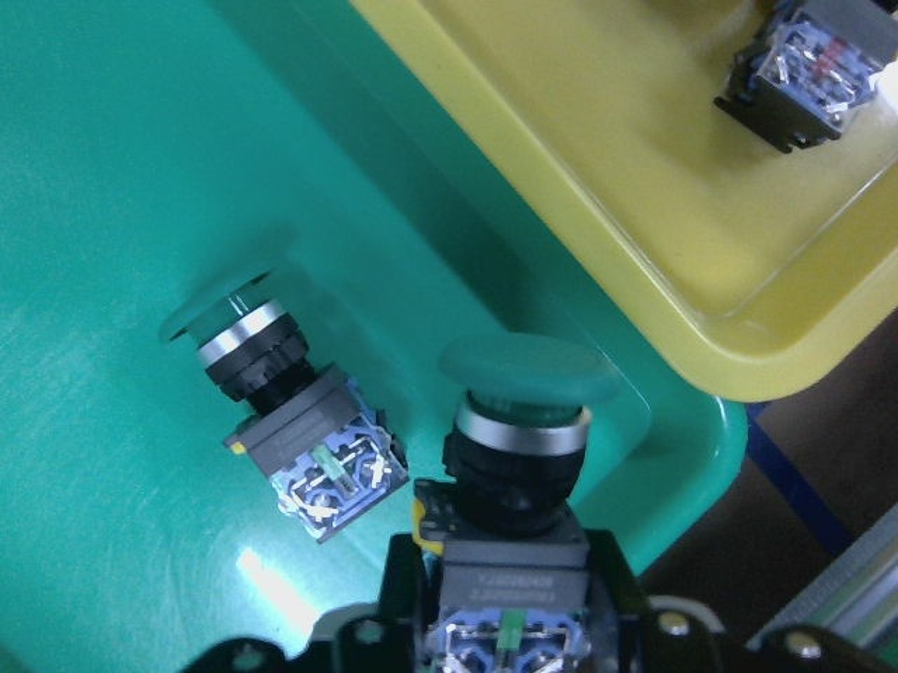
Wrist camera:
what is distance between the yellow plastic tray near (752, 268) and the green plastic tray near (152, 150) 201 mm
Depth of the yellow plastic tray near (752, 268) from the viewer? 223 mm
